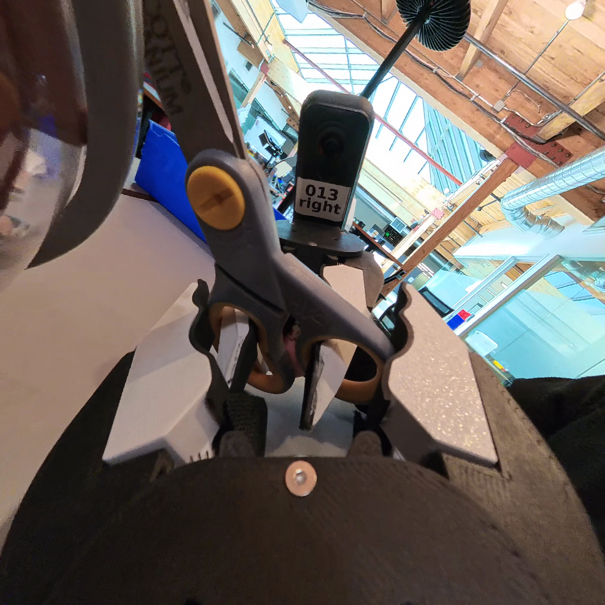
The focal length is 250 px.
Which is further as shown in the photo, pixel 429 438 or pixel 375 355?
pixel 375 355

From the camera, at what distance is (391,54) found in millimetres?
1211

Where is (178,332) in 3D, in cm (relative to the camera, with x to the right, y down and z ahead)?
(-4.4, 1.1, 9.1)

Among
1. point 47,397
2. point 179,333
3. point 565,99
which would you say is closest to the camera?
point 179,333

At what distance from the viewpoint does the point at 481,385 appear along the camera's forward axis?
72 mm

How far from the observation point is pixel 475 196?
11.380 feet

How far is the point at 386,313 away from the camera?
2.572 metres

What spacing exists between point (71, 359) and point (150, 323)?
7.0cm

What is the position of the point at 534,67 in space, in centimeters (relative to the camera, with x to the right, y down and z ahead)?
(252.5, -255.6, 275.8)

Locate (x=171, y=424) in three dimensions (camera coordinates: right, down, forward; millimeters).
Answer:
(-32, 30, 62)

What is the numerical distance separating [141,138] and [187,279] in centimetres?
240.8

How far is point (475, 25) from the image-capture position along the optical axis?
9.065ft

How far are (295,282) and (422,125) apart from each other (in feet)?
20.873

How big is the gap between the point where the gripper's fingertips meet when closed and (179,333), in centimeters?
8.0

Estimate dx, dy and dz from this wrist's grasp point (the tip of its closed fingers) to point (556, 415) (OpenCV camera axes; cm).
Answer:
(31.2, 15.4, 16.0)

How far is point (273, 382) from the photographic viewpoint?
0.386ft

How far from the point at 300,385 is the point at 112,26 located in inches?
12.54

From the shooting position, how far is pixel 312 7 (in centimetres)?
359.4

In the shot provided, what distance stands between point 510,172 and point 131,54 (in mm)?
4582

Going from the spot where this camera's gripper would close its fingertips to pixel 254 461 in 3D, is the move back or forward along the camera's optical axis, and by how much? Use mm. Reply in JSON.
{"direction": "back", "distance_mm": 100}

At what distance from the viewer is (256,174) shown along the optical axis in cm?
7.0

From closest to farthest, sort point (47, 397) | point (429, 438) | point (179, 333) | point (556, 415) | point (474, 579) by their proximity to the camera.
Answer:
point (474, 579)
point (429, 438)
point (179, 333)
point (47, 397)
point (556, 415)

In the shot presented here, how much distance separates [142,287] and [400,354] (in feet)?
0.884

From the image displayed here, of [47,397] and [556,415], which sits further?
[556,415]

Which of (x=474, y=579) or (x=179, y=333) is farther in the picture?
(x=179, y=333)

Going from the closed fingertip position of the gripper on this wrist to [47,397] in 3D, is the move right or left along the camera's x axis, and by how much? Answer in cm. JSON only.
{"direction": "left", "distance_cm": 14.6}

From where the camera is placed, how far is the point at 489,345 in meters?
3.242
